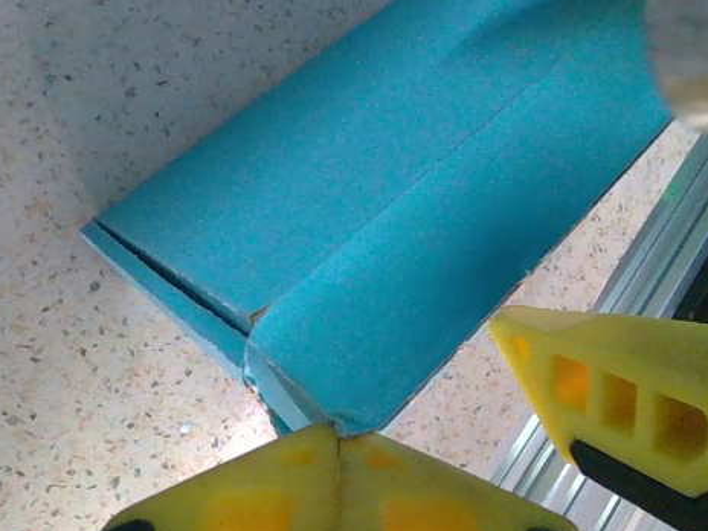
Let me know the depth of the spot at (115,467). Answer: The camera is 8.3 inches from the spot at (115,467).
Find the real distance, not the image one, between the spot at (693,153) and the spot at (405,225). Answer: ~12.7 inches
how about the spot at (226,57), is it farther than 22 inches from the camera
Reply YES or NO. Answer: NO.
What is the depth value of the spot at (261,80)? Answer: 9.1 inches from the camera.
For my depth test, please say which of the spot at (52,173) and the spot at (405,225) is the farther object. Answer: The spot at (52,173) is the more distant one.
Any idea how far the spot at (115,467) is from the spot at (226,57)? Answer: ~6.2 inches
